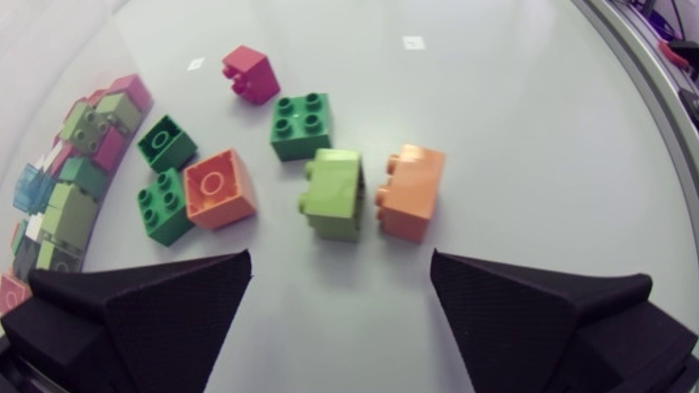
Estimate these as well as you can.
please estimate depth for pixel (216,117)
Report lengths in inches. Answer in JSON.
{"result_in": 7.5}

Is the gap between the camera and pixel (94,105) smaller than 10 in? Answer in JSON.
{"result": true}

which is nearer, pixel (350,139) or pixel (217,337)
Answer in JSON.
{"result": "pixel (217,337)"}

Is it pixel (378,63) or pixel (250,185) that's farther from the camera? Answer in JSON.
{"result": "pixel (378,63)"}

Please tell me the depth of pixel (486,149) as seen from the camera. Report lengths in inches. Answer in JSON.
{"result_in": 6.1}

